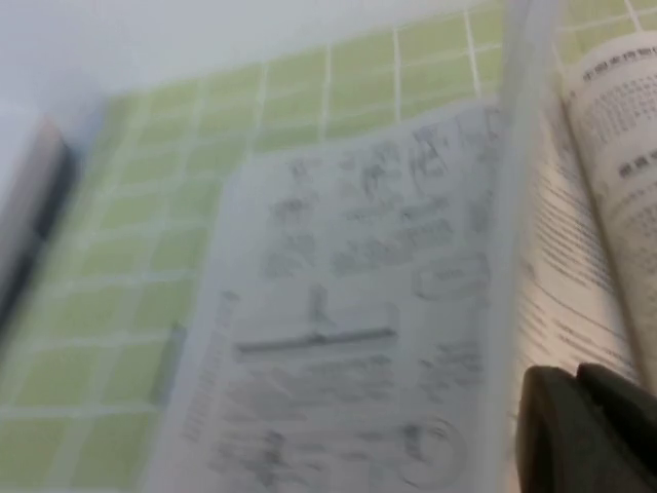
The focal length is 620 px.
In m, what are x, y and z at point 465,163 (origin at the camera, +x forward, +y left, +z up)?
(0.338, -0.076, 0.051)

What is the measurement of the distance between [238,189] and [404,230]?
12.7cm

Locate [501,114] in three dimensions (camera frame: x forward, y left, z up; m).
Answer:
(0.362, -0.102, 0.083)

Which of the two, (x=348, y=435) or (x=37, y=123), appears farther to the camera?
(x=37, y=123)

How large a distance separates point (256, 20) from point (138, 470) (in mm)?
337

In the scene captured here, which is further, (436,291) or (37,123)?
(37,123)

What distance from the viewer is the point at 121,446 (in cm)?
29.2

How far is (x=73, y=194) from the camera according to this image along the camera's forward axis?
0.444 metres

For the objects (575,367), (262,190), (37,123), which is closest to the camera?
(575,367)

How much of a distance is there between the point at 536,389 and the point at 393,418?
151mm

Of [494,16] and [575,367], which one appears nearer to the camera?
[575,367]

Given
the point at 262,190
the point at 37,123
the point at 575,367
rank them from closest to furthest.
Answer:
the point at 575,367 → the point at 262,190 → the point at 37,123

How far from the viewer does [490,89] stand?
16.54 inches

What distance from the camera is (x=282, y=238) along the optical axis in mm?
343

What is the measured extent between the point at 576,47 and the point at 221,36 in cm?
25.9

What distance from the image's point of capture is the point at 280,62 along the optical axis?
500 millimetres

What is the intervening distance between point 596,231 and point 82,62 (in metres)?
0.403

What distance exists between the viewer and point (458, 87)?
43.0cm

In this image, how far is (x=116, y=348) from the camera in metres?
0.334

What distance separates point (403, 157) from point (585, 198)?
0.102 metres

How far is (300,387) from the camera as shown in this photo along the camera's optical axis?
27.2 centimetres

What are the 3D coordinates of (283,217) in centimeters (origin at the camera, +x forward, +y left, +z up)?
(35.6, 2.4, 2.3)

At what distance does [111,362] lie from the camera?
32.9cm
